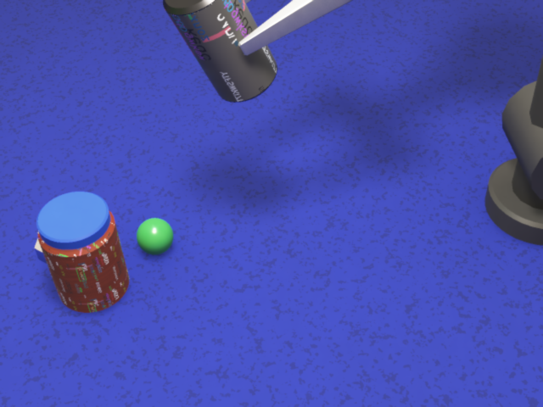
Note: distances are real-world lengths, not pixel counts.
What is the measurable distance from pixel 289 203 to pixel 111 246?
0.823 ft

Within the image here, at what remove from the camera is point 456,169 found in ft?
3.188

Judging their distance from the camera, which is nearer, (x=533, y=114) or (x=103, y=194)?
(x=533, y=114)

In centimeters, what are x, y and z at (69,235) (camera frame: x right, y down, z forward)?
(-20.2, 3.2, 74.7)

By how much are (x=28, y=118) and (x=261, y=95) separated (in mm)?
339

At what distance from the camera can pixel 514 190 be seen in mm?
884

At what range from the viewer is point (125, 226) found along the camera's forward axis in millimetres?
917

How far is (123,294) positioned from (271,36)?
33.7 centimetres

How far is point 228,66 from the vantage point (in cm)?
69.6

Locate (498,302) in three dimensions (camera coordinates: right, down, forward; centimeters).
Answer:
(24.7, 10.8, 81.6)

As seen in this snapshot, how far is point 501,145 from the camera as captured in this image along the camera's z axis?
100.2cm

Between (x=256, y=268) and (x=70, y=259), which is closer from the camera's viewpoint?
(x=70, y=259)

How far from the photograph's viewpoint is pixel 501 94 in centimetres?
108.3

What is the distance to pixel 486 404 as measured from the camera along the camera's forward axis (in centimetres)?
72.8

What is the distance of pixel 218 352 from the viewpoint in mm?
782

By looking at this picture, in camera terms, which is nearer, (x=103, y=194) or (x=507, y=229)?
(x=507, y=229)

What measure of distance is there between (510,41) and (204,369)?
739 mm
